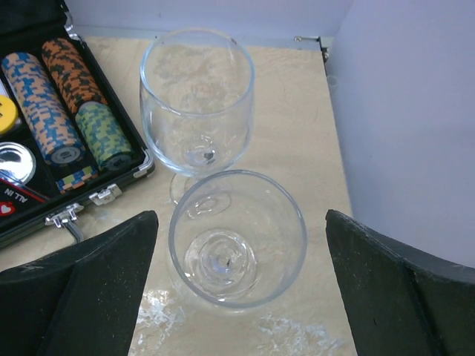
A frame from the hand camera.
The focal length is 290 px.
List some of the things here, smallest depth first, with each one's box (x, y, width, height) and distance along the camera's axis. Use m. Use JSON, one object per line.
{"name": "black poker chip case", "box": [0, 0, 155, 248], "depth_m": 0.293}
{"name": "yellow dealer button", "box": [0, 95, 19, 39], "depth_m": 0.310}
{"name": "clear wine glass", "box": [168, 170, 139, 144], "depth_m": 0.324}

